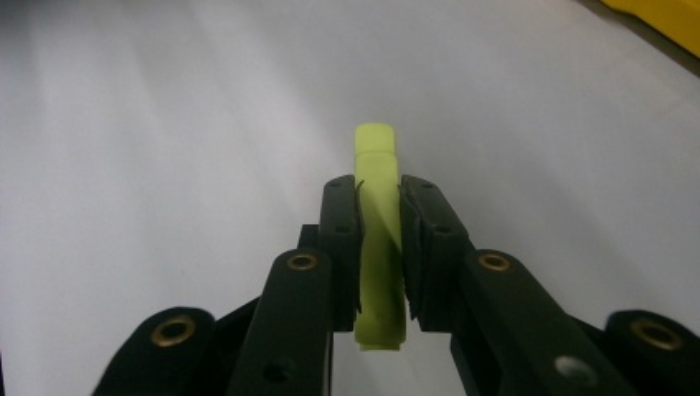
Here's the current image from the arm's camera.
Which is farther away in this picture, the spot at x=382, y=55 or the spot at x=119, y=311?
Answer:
the spot at x=382, y=55
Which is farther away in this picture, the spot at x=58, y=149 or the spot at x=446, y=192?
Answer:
the spot at x=58, y=149
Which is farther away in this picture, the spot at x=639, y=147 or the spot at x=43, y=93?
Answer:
the spot at x=43, y=93
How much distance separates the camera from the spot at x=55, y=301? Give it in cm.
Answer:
13.8 centimetres
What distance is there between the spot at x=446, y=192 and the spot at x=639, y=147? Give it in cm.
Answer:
8.4 centimetres
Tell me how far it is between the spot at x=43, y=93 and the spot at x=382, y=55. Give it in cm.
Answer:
17.6 centimetres
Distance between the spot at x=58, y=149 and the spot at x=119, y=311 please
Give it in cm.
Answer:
9.0 centimetres
